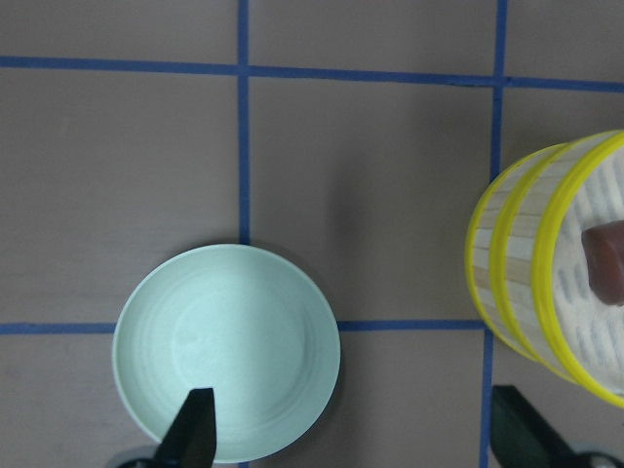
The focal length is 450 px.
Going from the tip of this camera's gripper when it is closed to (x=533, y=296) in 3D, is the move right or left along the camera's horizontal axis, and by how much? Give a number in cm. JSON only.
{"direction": "right", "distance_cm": 14.7}

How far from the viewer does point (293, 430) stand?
1.366 feet

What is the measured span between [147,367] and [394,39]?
385 mm

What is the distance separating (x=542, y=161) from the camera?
381mm

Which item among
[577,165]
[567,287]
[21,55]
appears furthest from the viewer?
[21,55]

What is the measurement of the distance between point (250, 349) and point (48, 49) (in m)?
0.329

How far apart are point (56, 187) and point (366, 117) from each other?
0.959ft

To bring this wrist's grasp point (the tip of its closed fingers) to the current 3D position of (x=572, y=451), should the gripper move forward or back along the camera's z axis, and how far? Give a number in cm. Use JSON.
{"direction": "back", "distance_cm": 4.5}

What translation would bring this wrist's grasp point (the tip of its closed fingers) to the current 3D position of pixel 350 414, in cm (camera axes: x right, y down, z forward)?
(2.2, 12.0, 28.3)

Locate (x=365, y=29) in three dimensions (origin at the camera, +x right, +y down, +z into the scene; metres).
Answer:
(0.046, -0.193, 0.426)

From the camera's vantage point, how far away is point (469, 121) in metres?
0.439

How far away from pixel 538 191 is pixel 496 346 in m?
0.180

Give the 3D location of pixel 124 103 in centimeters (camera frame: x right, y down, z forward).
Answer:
(-17.5, -11.8, 41.0)

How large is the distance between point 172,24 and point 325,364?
342 mm

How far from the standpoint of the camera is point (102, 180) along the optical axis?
41.1 cm

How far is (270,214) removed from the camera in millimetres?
426

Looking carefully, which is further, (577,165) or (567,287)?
(567,287)

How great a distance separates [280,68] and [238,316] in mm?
236

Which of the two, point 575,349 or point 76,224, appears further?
point 76,224

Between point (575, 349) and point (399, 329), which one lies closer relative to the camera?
point (575, 349)

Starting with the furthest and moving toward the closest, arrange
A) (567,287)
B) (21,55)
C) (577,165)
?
1. (21,55)
2. (567,287)
3. (577,165)

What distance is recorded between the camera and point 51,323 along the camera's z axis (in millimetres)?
413

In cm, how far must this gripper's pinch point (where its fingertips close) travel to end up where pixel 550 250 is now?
22.7

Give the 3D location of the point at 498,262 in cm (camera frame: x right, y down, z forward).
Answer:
(15.1, 2.4, 37.2)

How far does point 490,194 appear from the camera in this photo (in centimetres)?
42.6

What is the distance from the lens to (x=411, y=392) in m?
0.448

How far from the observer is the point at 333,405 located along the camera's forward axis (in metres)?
0.442
